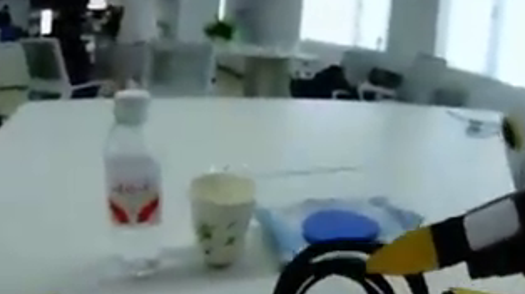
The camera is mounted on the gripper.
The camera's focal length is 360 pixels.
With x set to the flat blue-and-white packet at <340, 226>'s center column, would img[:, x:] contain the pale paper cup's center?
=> No
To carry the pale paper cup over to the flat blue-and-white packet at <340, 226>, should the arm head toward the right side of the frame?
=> Yes
